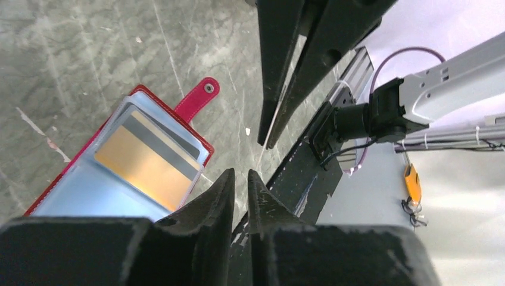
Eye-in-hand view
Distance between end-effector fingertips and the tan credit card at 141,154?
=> 4.7 inches
